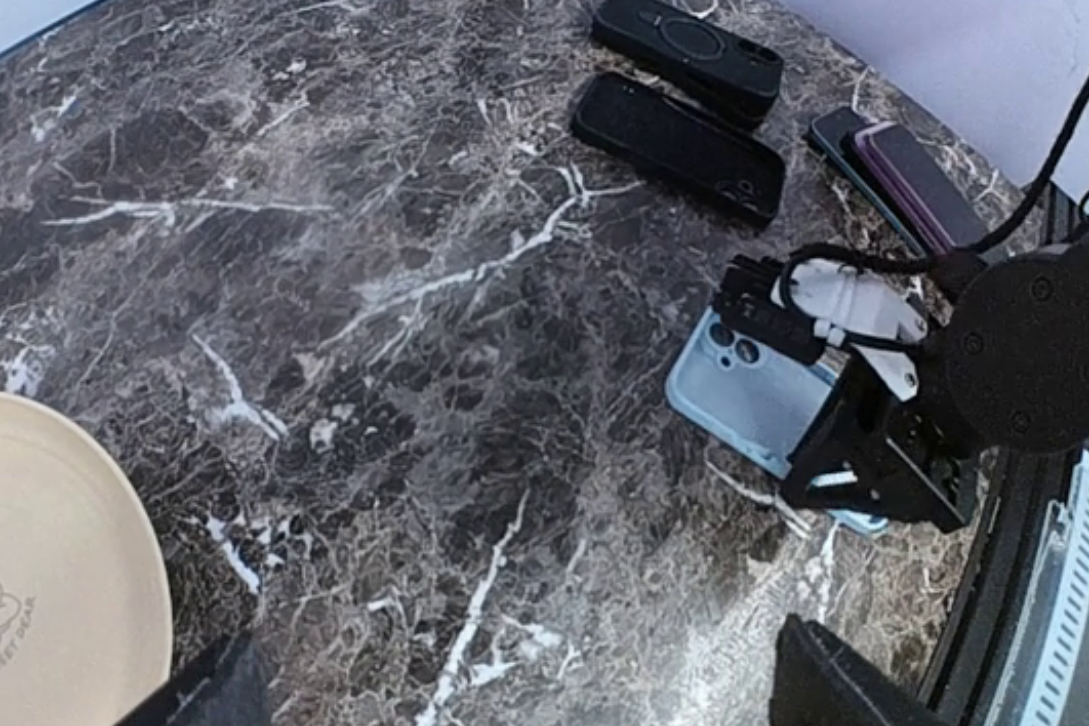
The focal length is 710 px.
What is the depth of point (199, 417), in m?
0.30
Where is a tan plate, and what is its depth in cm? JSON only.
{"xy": [19, 606], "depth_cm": 23.3}
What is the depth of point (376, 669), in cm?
26.3
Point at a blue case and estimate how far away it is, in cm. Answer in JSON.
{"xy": [739, 390], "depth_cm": 36.9}
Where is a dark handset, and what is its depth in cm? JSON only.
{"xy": [649, 128], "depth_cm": 46.7}
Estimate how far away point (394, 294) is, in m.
0.36
